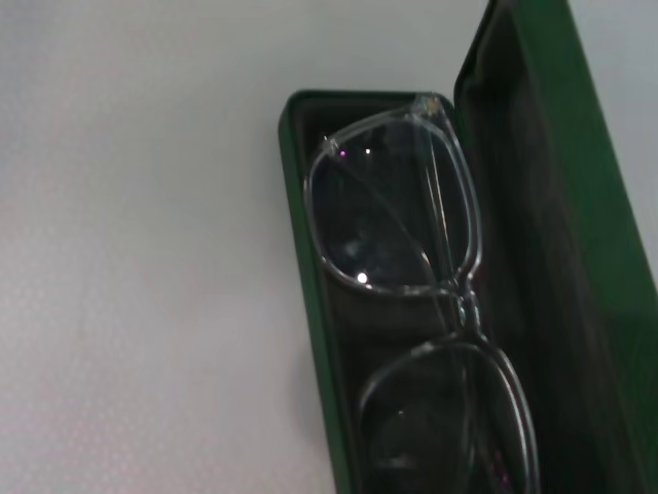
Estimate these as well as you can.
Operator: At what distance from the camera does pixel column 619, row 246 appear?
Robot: 15.3 cm
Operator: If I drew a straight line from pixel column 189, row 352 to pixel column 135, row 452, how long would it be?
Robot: 3.2 cm
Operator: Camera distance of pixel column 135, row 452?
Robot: 17.9 cm
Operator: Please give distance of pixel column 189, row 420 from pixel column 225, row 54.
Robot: 12.8 cm
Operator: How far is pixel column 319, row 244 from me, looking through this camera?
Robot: 20.3 cm
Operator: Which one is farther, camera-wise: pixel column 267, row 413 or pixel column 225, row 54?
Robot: pixel column 225, row 54
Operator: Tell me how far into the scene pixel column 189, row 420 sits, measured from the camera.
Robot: 18.6 cm
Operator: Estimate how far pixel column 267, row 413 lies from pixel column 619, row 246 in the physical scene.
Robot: 11.2 cm
